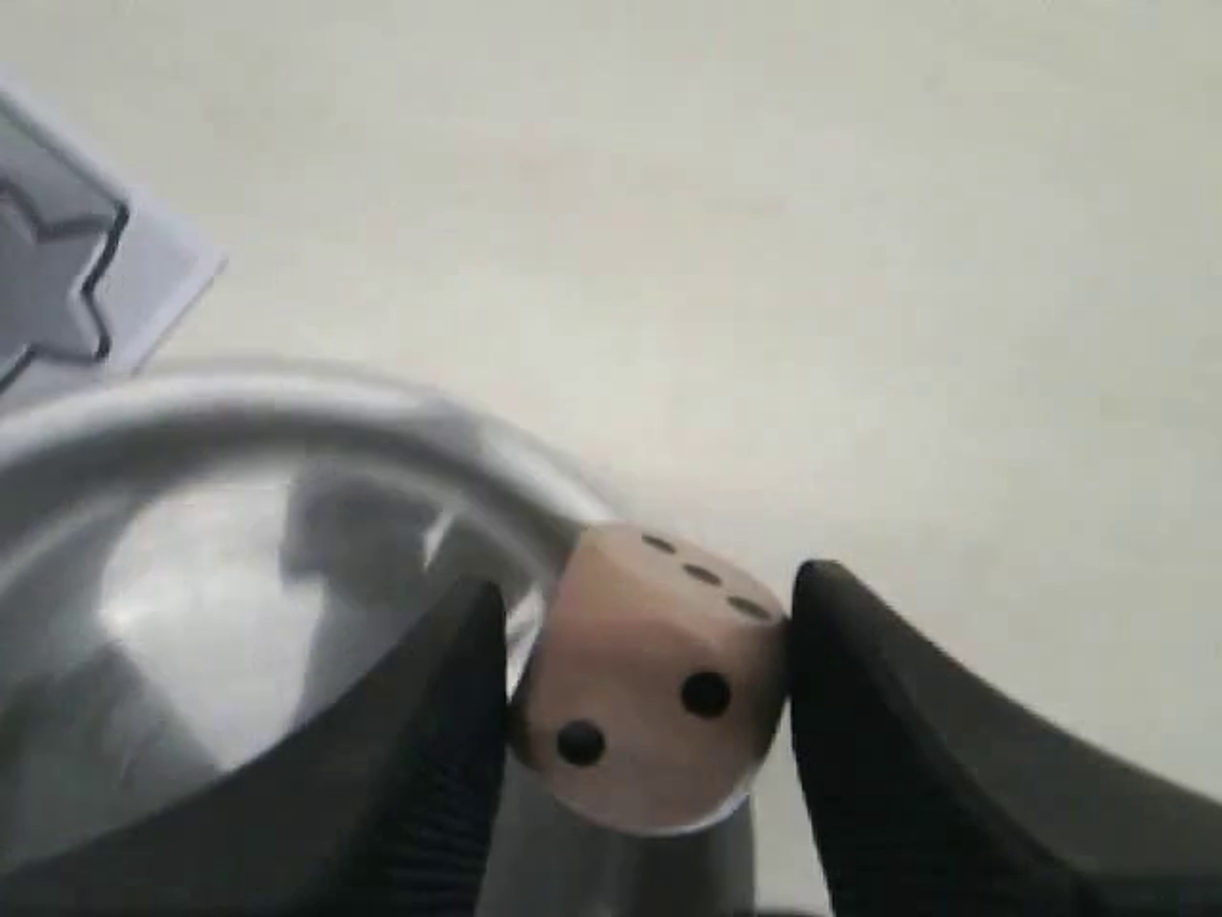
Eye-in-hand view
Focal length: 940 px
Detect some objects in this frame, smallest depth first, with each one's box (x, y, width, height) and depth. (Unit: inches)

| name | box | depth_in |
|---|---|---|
| gray card with star | [0, 78, 221, 333] | 7.7 |
| metal bowl | [0, 369, 752, 548] | 7.7 |

